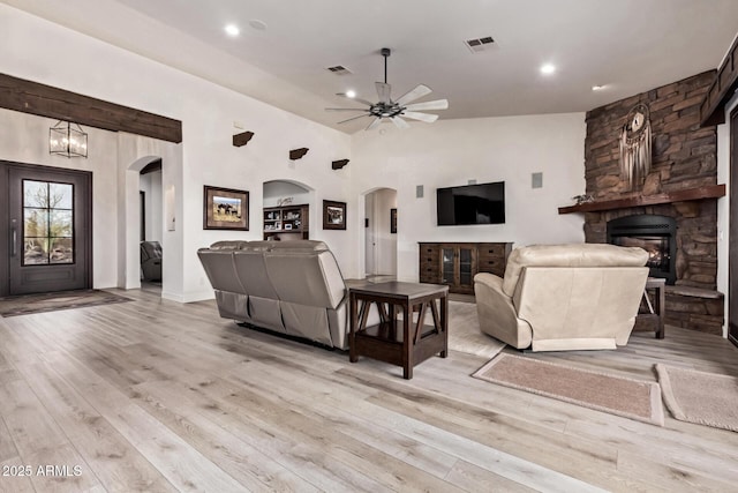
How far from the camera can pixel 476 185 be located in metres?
6.98

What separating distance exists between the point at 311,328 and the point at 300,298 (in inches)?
11.0

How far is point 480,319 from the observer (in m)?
3.79

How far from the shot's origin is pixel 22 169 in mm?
6582

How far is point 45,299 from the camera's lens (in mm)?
6062

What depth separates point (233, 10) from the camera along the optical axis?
3820mm

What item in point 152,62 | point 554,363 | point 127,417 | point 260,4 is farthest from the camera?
point 152,62

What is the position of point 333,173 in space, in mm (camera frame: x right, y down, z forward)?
(-822, -1698, 8578)

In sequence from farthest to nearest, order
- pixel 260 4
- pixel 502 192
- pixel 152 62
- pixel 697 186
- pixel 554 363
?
pixel 502 192
pixel 152 62
pixel 697 186
pixel 260 4
pixel 554 363

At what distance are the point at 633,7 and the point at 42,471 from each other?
206 inches

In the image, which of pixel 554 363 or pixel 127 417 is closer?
pixel 127 417

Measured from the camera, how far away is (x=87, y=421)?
2.00 metres

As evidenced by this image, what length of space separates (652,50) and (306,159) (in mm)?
5882

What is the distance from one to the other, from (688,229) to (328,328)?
4663 millimetres

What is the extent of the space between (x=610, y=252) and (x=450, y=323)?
1.90 m

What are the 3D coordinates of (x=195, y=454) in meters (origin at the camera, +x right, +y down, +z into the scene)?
(-0.81, 0.96, 1.70)

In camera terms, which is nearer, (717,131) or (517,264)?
(517,264)

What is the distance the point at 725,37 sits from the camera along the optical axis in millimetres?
3672

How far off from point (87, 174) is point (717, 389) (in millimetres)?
9611

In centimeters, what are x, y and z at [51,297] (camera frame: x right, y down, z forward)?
(-546, 87, 630)

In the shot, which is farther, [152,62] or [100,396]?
[152,62]

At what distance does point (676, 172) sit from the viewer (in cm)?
477

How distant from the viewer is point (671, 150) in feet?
15.8
